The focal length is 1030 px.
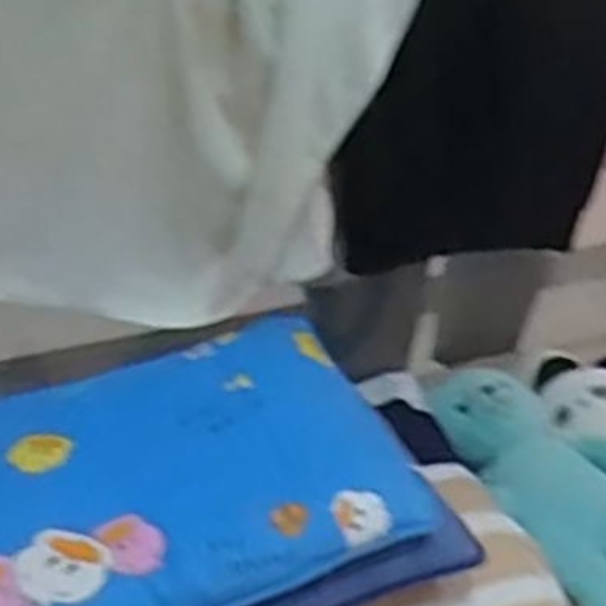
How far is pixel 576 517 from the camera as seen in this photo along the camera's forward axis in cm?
112.0

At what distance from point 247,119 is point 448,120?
0.209 metres

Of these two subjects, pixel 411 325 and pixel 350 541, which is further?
pixel 411 325

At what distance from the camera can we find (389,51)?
3.051 feet

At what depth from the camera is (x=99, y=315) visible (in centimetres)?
103.1

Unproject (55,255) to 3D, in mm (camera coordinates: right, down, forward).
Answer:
(-239, -46, 985)

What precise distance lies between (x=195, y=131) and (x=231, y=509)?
13.44 inches

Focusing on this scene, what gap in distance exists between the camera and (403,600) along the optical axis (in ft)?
3.189

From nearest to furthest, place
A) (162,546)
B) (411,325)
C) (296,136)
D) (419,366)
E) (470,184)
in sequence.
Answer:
1. (162,546)
2. (296,136)
3. (470,184)
4. (411,325)
5. (419,366)

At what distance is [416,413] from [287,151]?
39.7cm

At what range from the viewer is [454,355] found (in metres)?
1.359

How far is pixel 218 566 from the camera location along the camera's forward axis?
0.856 meters

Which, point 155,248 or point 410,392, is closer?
point 155,248

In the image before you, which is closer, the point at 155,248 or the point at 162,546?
the point at 162,546

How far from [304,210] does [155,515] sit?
0.322 meters

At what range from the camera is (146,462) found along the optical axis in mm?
919

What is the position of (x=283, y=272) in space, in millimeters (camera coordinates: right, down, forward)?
(-20, -31, 1037)

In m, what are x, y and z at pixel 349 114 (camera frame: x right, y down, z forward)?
(0.043, -0.174, 0.951)

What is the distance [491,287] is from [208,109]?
0.500 meters

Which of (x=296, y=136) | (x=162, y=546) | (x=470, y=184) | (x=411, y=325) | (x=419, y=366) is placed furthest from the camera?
(x=419, y=366)

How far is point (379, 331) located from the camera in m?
1.216

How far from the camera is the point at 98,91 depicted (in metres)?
0.910
